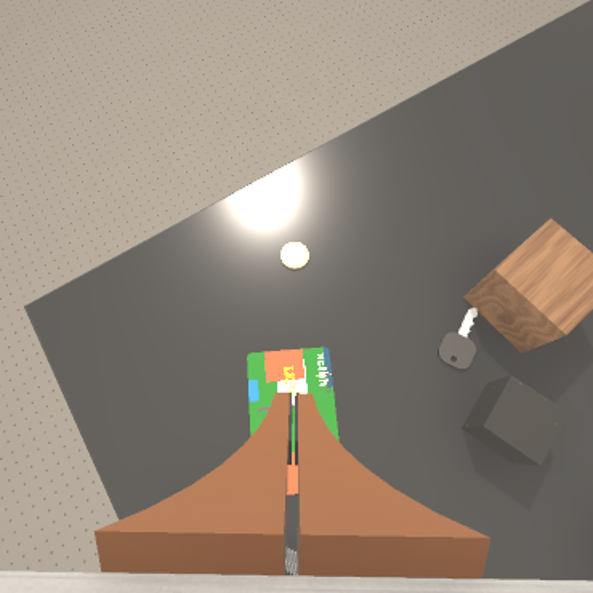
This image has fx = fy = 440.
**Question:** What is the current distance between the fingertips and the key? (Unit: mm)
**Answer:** 189 mm.

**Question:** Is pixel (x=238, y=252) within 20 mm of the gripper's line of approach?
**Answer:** No.

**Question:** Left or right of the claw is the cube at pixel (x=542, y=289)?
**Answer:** Right.

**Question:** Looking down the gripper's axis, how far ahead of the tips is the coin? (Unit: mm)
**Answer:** 187 mm.

